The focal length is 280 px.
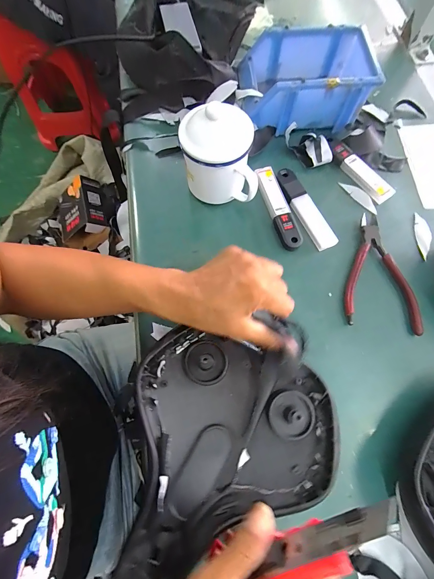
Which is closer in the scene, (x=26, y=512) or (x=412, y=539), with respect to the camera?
(x=26, y=512)

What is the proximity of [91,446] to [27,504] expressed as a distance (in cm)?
24.2

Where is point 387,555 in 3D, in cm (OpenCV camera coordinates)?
(15.6, 24.4, 25.6)

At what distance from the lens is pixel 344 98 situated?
0.387 metres

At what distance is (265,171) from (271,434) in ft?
1.069

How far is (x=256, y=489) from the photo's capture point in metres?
0.230

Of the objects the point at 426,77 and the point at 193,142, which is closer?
the point at 193,142

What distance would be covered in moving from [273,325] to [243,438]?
10.3cm

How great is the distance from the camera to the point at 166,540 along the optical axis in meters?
0.229

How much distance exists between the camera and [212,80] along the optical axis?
1.312 ft

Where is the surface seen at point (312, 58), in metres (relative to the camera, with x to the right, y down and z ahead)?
(0.151, -0.366, 0.441)

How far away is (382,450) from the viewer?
0.284 m

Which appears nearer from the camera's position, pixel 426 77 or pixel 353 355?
pixel 353 355

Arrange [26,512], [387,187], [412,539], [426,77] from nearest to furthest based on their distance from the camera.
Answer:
1. [26,512]
2. [412,539]
3. [387,187]
4. [426,77]

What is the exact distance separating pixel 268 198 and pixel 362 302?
0.575 feet

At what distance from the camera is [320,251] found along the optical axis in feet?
1.184

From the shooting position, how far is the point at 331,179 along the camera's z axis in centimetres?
40.4

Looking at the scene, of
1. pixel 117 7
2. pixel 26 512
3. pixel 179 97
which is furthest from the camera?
pixel 117 7

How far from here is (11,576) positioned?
5.85 inches

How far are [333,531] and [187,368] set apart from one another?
0.155m

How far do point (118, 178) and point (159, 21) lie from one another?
0.870 feet

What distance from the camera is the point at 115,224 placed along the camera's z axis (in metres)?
0.755

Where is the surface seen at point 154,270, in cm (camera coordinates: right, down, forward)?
(-6.0, -1.8, 26.7)
